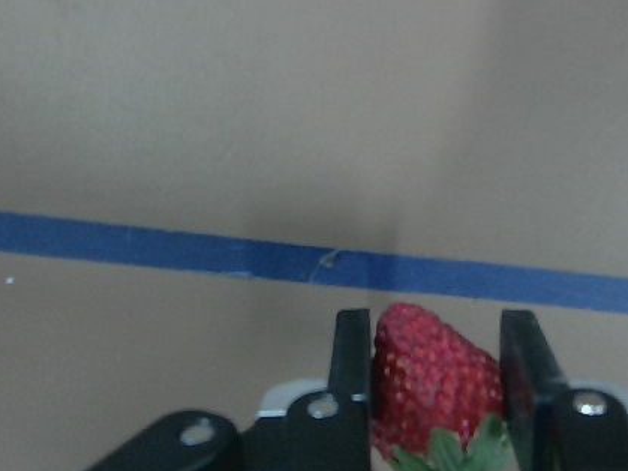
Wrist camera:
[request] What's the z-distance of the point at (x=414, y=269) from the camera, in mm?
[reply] Approximately 171 mm.
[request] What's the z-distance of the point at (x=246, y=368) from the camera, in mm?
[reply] Approximately 180 mm.
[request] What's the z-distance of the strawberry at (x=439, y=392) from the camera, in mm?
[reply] Approximately 142 mm.
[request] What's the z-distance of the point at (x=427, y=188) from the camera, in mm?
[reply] Approximately 164 mm.
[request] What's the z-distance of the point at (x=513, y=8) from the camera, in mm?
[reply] Approximately 149 mm.
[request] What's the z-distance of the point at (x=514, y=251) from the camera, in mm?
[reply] Approximately 170 mm.
